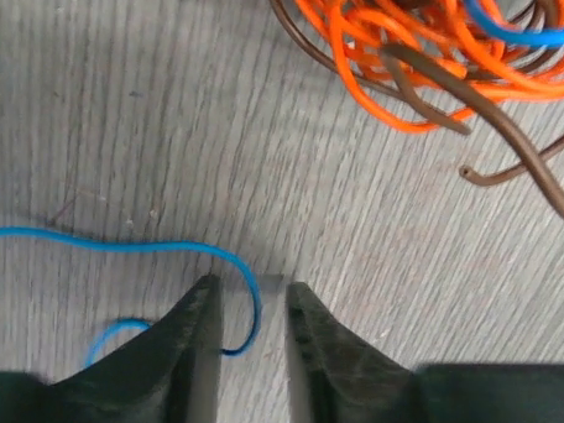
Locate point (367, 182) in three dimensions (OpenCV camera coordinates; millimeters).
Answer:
(23, -8, 143)

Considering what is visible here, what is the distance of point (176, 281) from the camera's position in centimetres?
14.6

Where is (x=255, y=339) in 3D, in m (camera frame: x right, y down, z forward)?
(-0.008, 0.039, 0.162)

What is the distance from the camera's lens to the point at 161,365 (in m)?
0.08

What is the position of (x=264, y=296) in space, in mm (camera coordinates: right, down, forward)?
(-5, 25, 155)

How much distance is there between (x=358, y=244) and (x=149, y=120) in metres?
0.07

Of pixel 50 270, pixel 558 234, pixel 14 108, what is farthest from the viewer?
pixel 558 234

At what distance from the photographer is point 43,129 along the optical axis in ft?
0.39

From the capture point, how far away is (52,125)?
119 mm

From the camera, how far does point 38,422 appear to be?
32 mm

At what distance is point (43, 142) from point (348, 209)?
0.08 m

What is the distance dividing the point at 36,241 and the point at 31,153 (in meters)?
0.02

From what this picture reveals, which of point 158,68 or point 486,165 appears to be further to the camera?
point 486,165

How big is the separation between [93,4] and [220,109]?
35 mm

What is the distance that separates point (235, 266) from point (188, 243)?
0.61 inches

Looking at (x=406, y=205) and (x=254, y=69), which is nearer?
(x=254, y=69)

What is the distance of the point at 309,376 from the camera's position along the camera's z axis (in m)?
0.08

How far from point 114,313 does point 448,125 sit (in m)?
0.10

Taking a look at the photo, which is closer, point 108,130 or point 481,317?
point 108,130

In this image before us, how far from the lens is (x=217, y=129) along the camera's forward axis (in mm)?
127

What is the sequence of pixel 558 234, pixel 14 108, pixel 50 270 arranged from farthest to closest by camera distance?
1. pixel 558 234
2. pixel 50 270
3. pixel 14 108

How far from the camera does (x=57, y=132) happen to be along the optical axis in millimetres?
120

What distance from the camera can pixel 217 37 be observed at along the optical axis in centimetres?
11.7
